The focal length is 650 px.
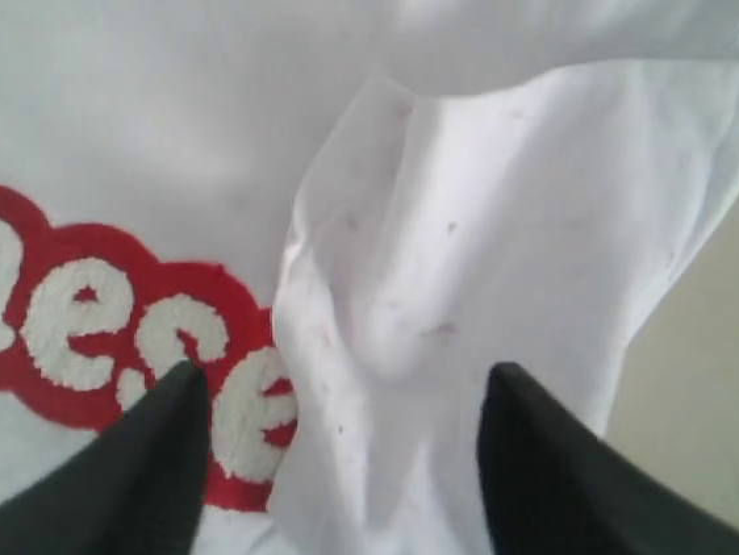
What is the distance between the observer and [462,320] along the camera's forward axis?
0.205 meters

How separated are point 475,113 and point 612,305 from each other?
7.2 centimetres

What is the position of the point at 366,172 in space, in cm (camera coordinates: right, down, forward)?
(-0.1, -3.3, 20.2)

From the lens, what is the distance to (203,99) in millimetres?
203

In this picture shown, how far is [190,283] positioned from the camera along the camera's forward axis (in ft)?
0.679

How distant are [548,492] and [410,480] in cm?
13.2

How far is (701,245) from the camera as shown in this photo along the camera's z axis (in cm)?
19.9

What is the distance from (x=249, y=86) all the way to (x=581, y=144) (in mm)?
104

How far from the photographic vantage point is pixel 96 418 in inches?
8.53

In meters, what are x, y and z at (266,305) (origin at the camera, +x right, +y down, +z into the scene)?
(-0.032, 0.009, 0.203)

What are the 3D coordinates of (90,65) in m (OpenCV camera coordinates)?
(-0.090, -0.068, 0.204)

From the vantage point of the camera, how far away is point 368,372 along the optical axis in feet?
0.678

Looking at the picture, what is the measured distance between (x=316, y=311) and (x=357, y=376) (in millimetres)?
24

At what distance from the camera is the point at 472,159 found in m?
0.199

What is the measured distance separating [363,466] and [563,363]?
0.231 feet

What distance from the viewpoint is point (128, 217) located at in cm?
20.9

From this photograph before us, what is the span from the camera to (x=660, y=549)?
6.8 cm

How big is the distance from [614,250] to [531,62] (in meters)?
0.062
